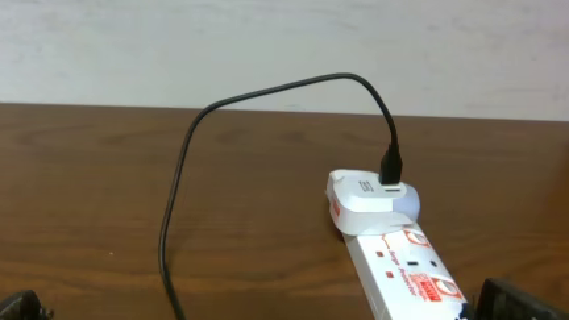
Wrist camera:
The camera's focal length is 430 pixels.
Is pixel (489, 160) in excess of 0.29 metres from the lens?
Yes.
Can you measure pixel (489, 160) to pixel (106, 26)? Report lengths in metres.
0.510 metres.
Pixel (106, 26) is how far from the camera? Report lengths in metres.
0.527 metres.
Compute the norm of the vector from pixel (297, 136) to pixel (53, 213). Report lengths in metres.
0.298 metres.
